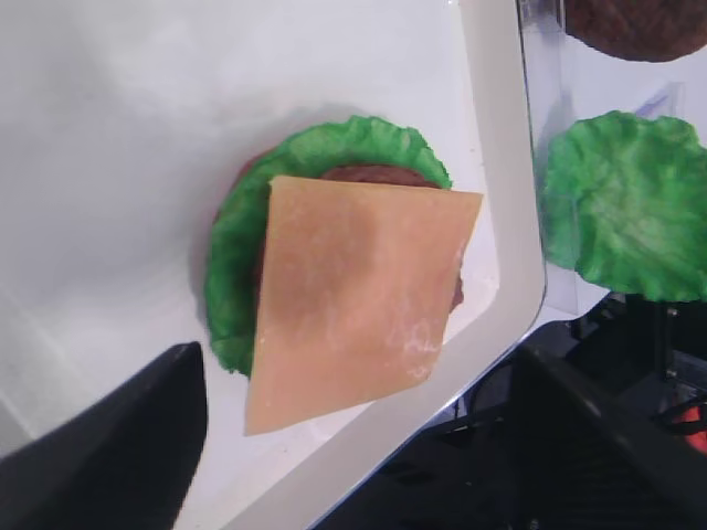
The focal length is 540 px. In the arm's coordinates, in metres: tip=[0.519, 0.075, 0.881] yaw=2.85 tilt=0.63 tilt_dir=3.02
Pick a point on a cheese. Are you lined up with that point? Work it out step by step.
Cheese: at (365, 256)
Going straight down, the gripper lands at: (220, 273)
Offset right in the picture ~ 0.039 m
Offset up in the picture ~ 0.005 m
Picture right, in the arm's axes = (cos(yaw), sin(yaw)) = (cos(2.85), sin(2.85)) = (-0.958, 0.287)
Picture up, in the arm's axes = (-sin(yaw), cos(yaw)) = (-0.287, -0.958)
Move = offset right * picture right + offset up * picture up = 0.039 * (-0.958, 0.287) + 0.005 * (-0.287, -0.958) = (-0.039, 0.006) m
New position = tip + move = (0.519, 0.075) + (-0.039, 0.006) = (0.480, 0.081) m
Distance to move = sqrt((-0.039)**2 + 0.006**2) = 0.039 m
Lined up (within 0.02 m)? 0.039 >= 0.02, so no
